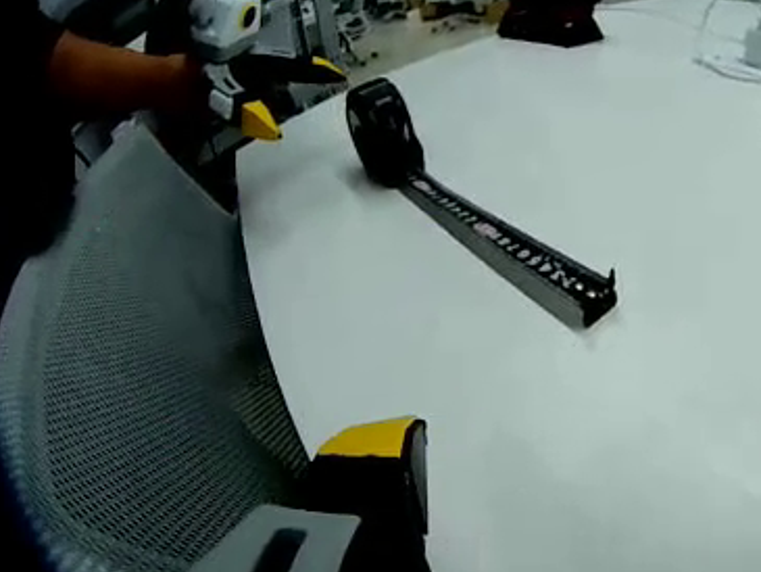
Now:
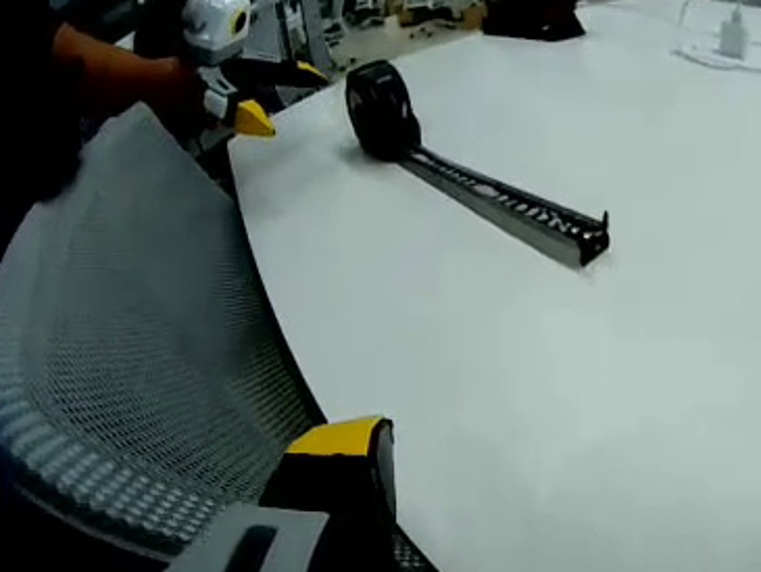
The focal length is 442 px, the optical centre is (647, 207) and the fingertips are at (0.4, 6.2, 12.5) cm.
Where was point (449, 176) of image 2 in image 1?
[450, 209]
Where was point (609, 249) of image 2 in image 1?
[616, 307]
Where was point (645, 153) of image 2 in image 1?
[659, 185]
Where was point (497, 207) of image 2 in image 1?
[498, 251]
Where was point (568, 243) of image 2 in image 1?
[571, 301]
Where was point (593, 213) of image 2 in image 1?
[599, 269]
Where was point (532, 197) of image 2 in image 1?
[535, 242]
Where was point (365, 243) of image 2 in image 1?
[363, 282]
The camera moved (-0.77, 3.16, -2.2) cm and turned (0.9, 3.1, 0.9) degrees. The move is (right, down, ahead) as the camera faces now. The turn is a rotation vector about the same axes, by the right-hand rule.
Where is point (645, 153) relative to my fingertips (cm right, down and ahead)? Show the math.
Match in image 1: (659, 185)
Lens distortion: small
Without the rotation = (659, 185) rotated by (-0.9, -3.1, -0.9) degrees = (635, 192)
Disparity in y = 192 - 153 = 39 px
Pixels from centre = 192 - 207 = -15 px
Depth = (focal length * move down - pixels from centre * move ahead) / disparity = (442 * 3.16 - (-15) * (-2.2)) / 39 = (1396.72 - 33) / 39 = 1363.72 / 39 = 35.0 cm
Right of the camera = (x - centre x) * depth / focal length = (645 - 647) * 35.0 / 442 = -0.2 cm
Down from the camera = (y - centre y) * depth / focal length = (153 - 207) * 35.0 / 442 = -4.3 cm
Offset = (right, down, depth) - fingertips = (-0.2, -4.3, 35.0) - (0.4, 6.2, 12.5) = (-0.6, -10.5, 22.5) cm
If I closed now, would that point be between the fingertips? no
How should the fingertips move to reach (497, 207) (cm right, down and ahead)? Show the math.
Match in image 1: (498, 251)
Lens distortion: small
Without the rotation = (498, 251) rotated by (-0.9, -3.1, -0.9) degrees = (471, 262)
Disparity in y = 262 - 207 = 55 px
Pixels from centre = 262 - 207 = 55 px
Depth = (focal length * move down - pixels from centre * move ahead) / disparity = (442 * 3.16 - 55 * (-2.2)) / 55 = (1396.72 - (-121)) / 55 = 1517.72 / 55 = 27.6 cm
Right of the camera ≈ -9.8 cm
Down from the camera ≈ 0.0 cm
Offset = (right, down, depth) - fingertips = (-9.8, 0.0, 27.6) - (0.4, 6.2, 12.5) = (-10.2, -6.2, 15.1) cm
If I closed now, would that point be between the fingertips? no
